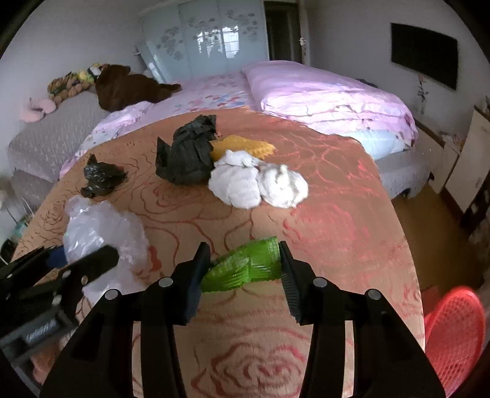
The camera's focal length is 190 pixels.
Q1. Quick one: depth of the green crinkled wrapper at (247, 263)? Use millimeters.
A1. 97 mm

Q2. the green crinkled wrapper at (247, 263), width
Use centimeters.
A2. 2.1 cm

